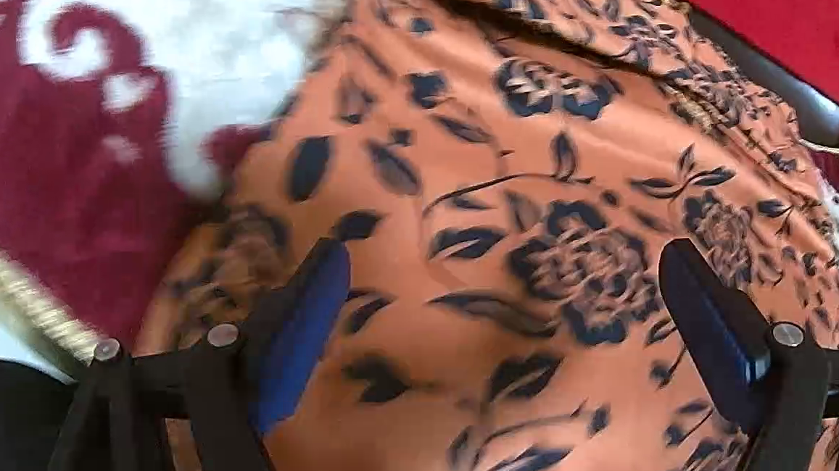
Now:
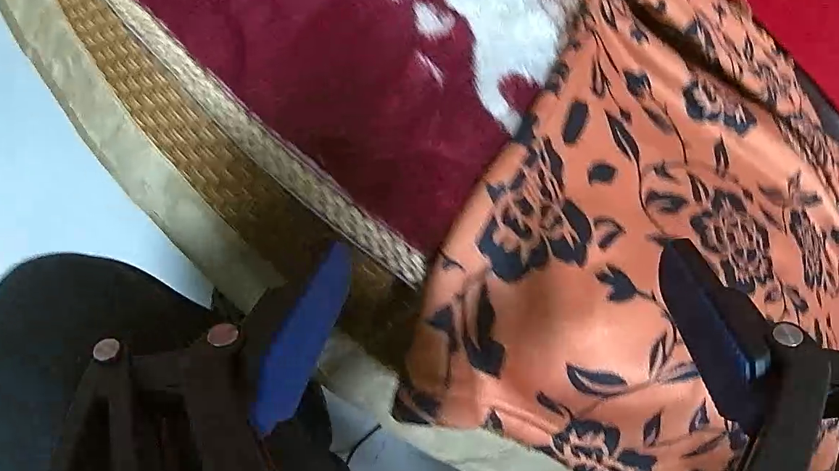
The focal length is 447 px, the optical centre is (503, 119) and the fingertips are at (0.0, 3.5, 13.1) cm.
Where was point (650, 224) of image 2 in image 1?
[436, 282]
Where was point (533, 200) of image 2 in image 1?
[236, 291]
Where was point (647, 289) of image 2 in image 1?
[429, 376]
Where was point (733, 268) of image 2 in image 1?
[581, 313]
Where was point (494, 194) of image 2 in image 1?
[180, 294]
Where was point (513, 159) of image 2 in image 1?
[198, 246]
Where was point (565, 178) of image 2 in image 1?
[291, 248]
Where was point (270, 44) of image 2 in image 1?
out of view
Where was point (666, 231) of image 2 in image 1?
[462, 286]
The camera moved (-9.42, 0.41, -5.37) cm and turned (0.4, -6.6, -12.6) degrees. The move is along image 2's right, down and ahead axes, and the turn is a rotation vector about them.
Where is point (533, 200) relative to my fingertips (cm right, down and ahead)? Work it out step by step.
Same point in image 1: (236, 291)
Lens distortion: too large to triangulate
Depth ≈ 18.2 cm
Right of the camera = (x - centre x) × depth / focal length = (533 - 503) × 18.2 / 447 = 1.2 cm
Down from the camera = (y - centre y) × depth / focal length = (200 - 119) × 18.2 / 447 = 3.3 cm
Offset = (right, down, depth) - fingertips = (1.2, 3.3, 18.2) - (0.0, 3.5, 13.1) = (1.2, -0.2, 5.1) cm
Between the fingers? no
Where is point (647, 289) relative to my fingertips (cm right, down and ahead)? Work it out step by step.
Same point in image 1: (429, 376)
Lens distortion: too large to triangulate
Depth ≈ 18.5 cm
Right of the camera ≈ 6.6 cm
Down from the camera ≈ 7.7 cm
Offset = (right, down, depth) - fingertips = (6.6, 7.7, 18.5) - (0.0, 3.5, 13.1) = (6.6, 4.2, 5.4) cm
Between the fingers? no
